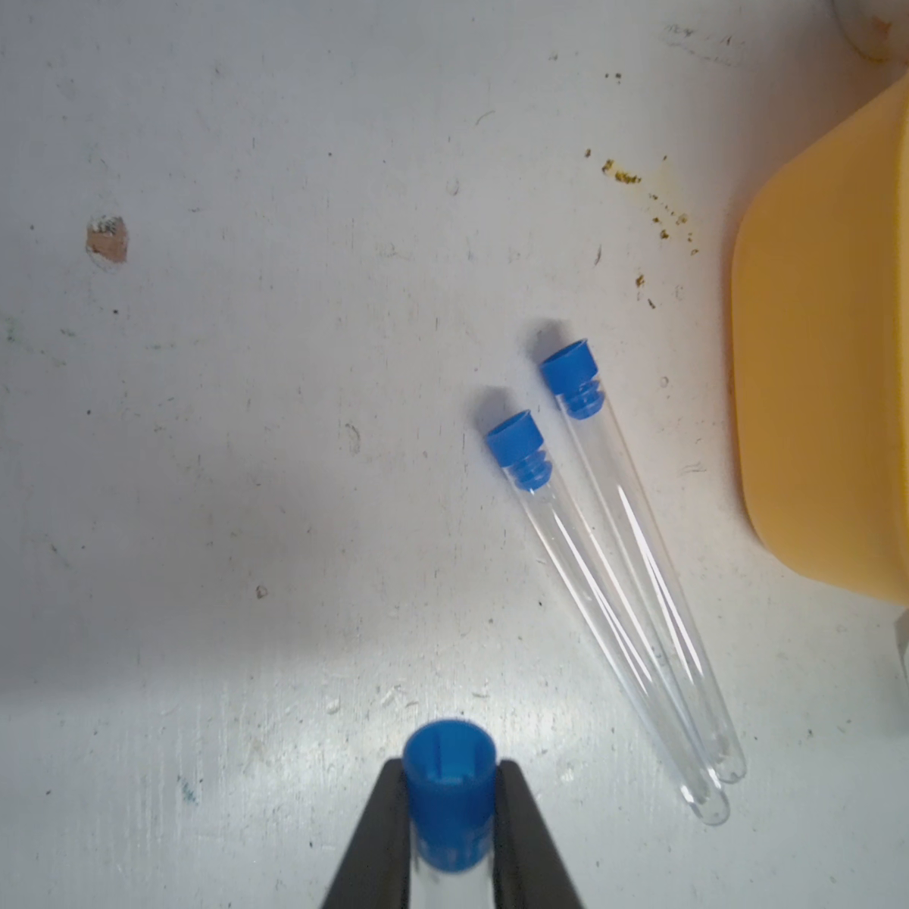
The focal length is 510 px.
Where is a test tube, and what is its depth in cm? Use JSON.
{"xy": [572, 373], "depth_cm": 16.0}
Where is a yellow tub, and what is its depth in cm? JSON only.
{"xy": [869, 433], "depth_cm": 14.3}
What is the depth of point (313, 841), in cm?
15.4
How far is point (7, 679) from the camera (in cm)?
13.0
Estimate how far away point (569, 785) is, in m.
0.178
